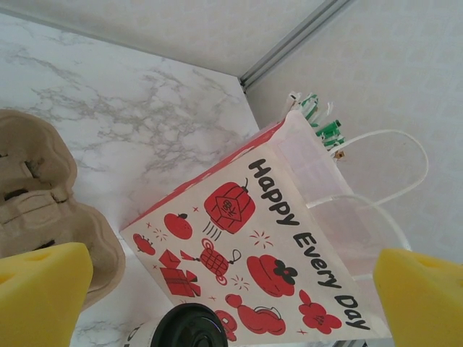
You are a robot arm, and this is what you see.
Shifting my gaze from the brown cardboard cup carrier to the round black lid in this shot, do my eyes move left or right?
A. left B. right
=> B.
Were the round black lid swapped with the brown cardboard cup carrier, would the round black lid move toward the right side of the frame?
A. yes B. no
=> B.
